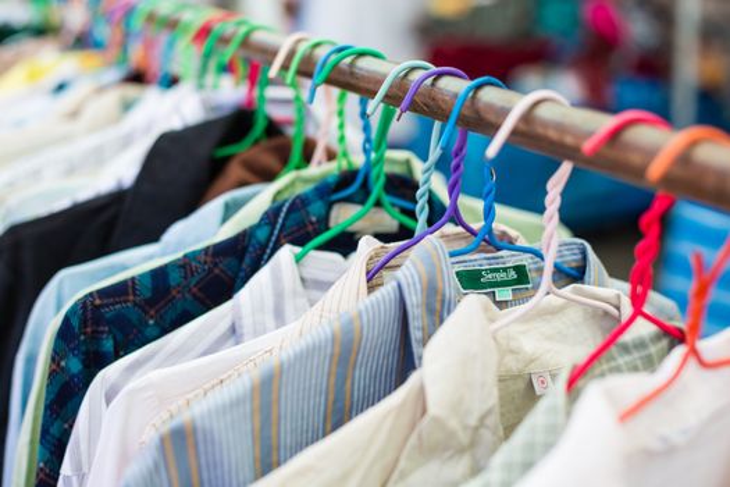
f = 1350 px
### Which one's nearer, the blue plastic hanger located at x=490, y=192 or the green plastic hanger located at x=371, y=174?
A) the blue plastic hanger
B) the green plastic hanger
A

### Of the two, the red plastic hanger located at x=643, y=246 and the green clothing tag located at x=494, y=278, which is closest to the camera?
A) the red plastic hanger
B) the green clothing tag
A

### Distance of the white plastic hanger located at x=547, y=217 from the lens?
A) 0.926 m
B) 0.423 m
A

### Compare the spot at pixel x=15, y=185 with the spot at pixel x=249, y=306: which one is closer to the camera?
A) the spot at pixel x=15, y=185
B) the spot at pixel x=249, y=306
B

